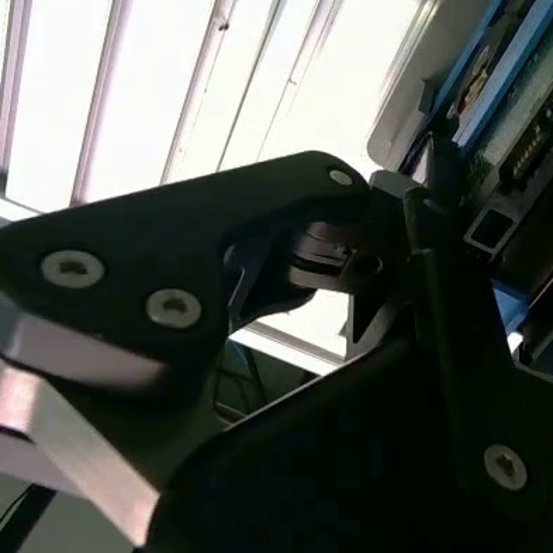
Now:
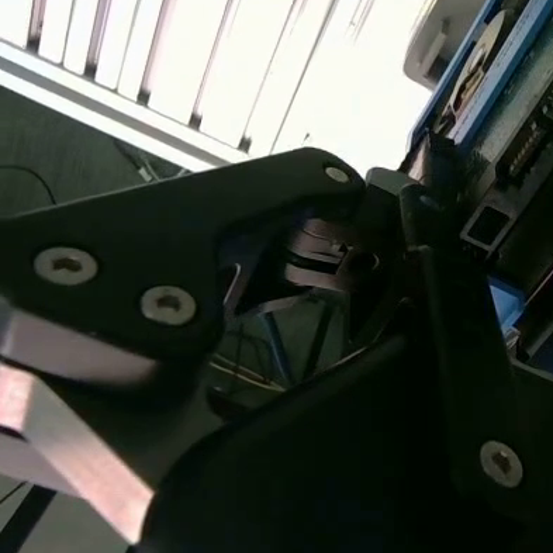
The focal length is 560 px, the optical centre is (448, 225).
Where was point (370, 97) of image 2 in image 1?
hidden
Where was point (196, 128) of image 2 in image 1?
hidden
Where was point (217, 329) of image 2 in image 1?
on the gripper
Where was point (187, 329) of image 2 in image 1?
on the gripper
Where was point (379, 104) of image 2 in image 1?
hidden
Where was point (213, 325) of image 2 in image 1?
on the gripper
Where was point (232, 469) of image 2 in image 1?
on the gripper
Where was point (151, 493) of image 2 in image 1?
on the gripper
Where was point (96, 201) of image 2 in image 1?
on the gripper
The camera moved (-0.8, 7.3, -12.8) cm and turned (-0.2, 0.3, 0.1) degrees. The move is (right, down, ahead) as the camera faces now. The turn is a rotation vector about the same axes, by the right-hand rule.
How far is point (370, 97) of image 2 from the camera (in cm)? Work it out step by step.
Same point in image 1: hidden, so can't triangulate
Depth by eye ≈ 41.1 cm
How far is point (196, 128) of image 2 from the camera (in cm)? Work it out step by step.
Same point in image 1: hidden, so can't triangulate
Depth by eye ≈ 43.0 cm
